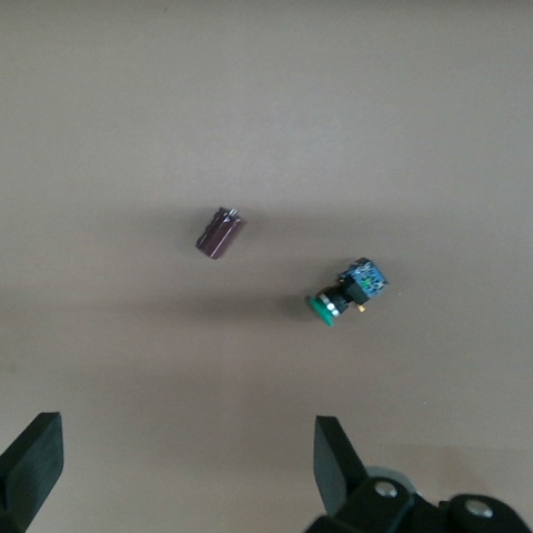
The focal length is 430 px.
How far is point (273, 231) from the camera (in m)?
0.473
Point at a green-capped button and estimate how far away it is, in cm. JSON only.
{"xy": [344, 291], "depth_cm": 46.1}
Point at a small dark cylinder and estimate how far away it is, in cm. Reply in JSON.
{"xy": [220, 234], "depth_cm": 45.9}
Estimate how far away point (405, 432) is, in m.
0.505
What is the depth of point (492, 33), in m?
0.415
